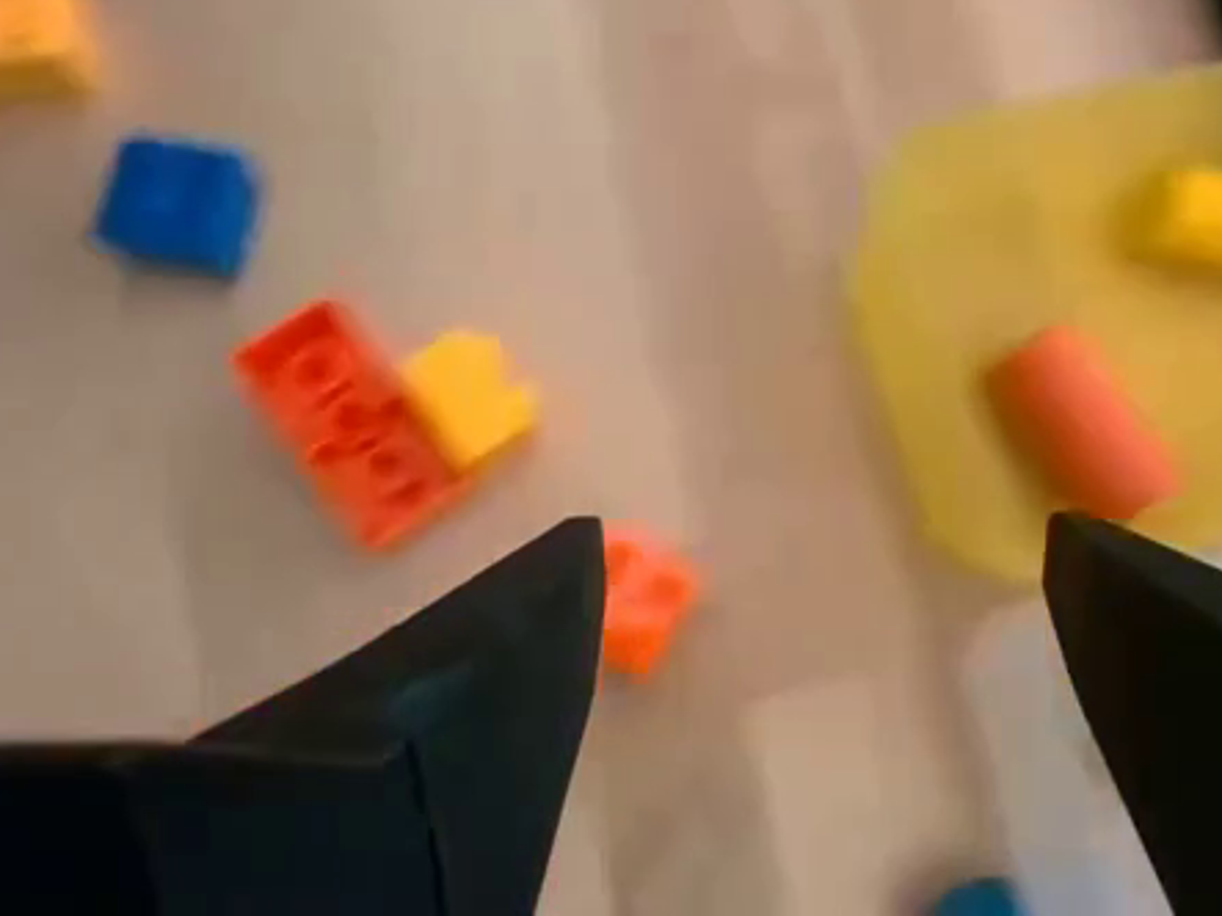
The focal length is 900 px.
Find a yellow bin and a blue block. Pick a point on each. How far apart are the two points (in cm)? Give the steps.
Yellow bin: at (1151, 310), depth ≈ 31.5 cm
Blue block: at (180, 205), depth ≈ 23.9 cm
Difference in the image plane ≈ 29.7 cm
Depth difference = 31.5 − 23.9 = 7.6 cm
Total distance = √(difference in the image plane² + depth difference²) = √(29.7² + 7.6²) = 30.7 cm
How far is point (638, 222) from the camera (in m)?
0.285
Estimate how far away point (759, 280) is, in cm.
28.9
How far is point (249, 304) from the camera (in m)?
0.255
